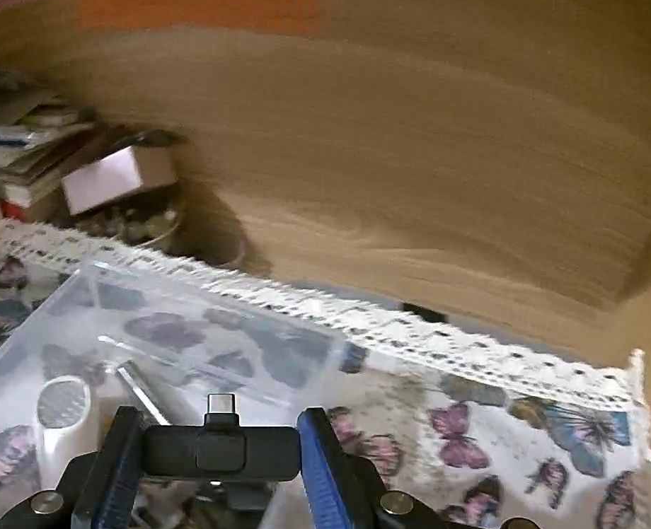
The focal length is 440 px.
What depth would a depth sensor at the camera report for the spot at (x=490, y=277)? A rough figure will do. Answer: 37 centimetres
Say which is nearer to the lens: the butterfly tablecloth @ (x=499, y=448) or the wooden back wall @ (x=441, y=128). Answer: the butterfly tablecloth
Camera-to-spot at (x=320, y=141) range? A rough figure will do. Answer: 34 centimetres
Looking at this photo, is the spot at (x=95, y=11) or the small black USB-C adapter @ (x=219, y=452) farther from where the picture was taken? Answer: the spot at (x=95, y=11)
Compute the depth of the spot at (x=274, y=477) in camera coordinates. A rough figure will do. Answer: 11 centimetres
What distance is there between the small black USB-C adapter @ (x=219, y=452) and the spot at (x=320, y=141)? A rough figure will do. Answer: 28 centimetres
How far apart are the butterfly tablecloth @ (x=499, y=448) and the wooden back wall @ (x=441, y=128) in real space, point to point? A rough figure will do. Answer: 23 centimetres
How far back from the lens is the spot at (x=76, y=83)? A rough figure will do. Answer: 33 centimetres
